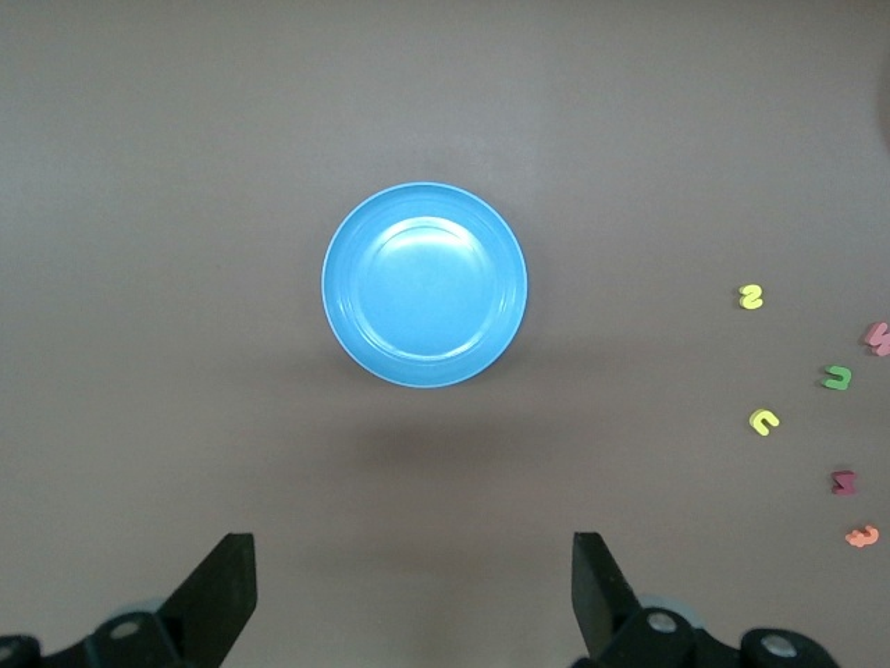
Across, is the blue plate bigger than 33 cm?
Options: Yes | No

No

